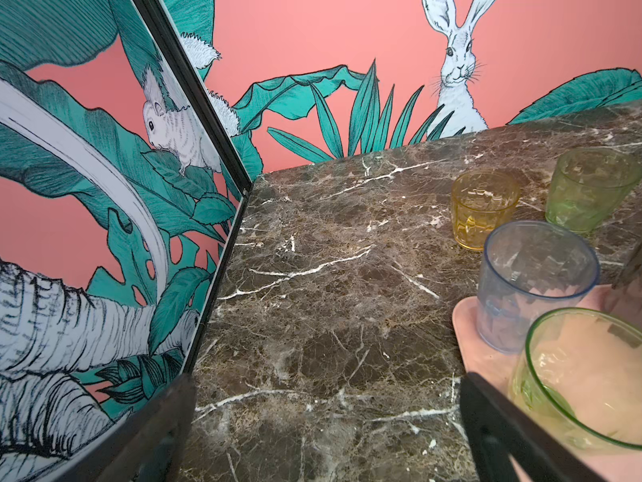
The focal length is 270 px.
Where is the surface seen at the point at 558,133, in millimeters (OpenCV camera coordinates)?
(476, -202, 532)

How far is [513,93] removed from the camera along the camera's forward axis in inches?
22.01

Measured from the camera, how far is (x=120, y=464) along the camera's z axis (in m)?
0.064

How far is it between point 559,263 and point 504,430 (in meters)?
0.250

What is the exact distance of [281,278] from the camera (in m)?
0.482

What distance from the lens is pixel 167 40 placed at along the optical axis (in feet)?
1.651

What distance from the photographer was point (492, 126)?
0.606 m

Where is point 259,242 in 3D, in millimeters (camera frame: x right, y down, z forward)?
(-125, 3, 552)

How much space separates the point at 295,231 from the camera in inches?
21.58

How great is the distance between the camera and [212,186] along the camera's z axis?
0.625 meters

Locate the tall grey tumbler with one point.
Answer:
(531, 287)

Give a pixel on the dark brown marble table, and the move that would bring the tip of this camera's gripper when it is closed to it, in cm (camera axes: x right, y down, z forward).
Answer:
(323,271), offset (0.3, 0.0, 37.2)

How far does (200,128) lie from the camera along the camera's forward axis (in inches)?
23.78

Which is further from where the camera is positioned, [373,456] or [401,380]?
[401,380]

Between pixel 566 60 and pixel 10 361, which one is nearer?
pixel 10 361

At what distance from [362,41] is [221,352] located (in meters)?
0.574

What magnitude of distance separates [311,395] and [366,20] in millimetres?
588

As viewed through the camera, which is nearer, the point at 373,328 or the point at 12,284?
the point at 12,284

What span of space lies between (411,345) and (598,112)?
608 mm
